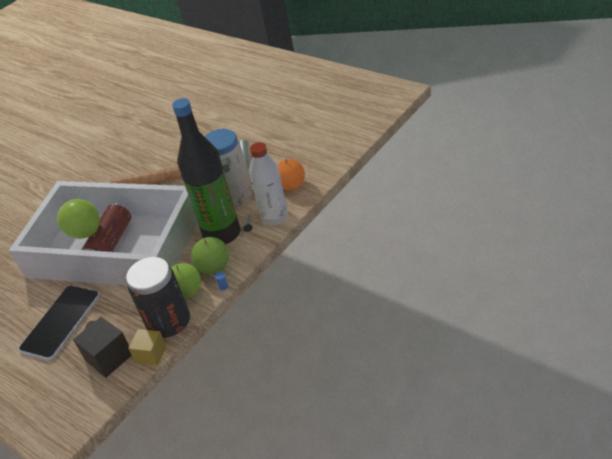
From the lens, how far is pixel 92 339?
1.220 metres

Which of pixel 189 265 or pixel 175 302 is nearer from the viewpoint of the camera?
pixel 175 302

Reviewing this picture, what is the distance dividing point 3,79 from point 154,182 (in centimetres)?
74.5

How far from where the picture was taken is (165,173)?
1.581 metres

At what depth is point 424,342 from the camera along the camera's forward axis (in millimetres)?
2208

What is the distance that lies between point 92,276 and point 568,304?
57.32 inches

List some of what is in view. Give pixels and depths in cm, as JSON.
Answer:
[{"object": "bottle", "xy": [267, 186], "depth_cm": 137.8}, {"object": "block", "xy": [103, 346], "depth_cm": 120.5}, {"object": "cube", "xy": [148, 347], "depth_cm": 121.5}, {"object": "cap", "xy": [221, 281], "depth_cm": 132.2}]

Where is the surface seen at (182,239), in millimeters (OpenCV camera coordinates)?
(-235, 20, 1420)

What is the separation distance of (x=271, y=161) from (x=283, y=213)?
0.118 meters

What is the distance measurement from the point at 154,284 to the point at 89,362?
18.9cm

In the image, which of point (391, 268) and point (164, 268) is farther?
point (391, 268)

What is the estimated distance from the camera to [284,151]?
161.0cm

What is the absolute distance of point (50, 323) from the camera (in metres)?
1.333

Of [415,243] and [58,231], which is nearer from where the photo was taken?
[58,231]

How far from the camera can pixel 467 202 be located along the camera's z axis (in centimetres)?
261.7

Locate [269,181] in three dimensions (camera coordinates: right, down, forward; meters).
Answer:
(-0.067, -0.088, 1.373)

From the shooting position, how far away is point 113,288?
138.4cm

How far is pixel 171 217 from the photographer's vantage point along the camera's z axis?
4.562ft
